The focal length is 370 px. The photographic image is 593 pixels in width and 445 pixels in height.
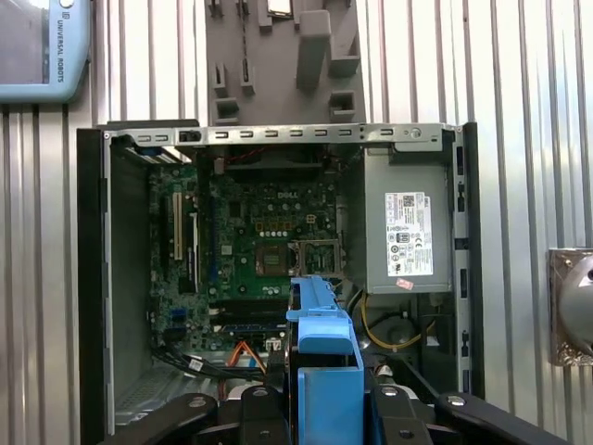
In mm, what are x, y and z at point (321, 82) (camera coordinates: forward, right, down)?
(498, 38, -196)

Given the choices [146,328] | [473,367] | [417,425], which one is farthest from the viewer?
[146,328]

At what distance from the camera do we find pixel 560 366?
506 mm

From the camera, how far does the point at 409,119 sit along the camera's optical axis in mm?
508

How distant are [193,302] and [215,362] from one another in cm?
8.0

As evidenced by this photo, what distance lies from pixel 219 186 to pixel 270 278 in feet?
0.447

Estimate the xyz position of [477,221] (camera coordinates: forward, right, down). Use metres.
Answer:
(0.328, 0.165, -0.005)

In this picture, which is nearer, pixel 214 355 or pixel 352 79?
pixel 214 355

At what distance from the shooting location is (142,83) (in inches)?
19.69

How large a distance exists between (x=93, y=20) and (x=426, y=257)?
534 millimetres

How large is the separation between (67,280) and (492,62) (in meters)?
0.661

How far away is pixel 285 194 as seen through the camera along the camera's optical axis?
1.575 ft

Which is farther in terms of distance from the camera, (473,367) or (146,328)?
(146,328)

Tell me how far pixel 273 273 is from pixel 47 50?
0.408m

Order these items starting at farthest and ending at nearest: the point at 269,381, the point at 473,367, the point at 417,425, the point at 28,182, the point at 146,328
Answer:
1. the point at 28,182
2. the point at 146,328
3. the point at 473,367
4. the point at 269,381
5. the point at 417,425

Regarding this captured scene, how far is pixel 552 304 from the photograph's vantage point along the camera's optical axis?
50.4cm

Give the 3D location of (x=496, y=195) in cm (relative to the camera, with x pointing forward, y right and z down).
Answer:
(50.8, 28.1, -4.4)

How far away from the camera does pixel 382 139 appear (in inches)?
13.01

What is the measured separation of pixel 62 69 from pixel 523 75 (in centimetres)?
62.2

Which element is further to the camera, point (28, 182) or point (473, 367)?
point (28, 182)

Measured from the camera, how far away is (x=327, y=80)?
1.634ft

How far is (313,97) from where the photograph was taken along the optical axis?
19.56 inches

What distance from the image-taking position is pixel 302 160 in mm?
341
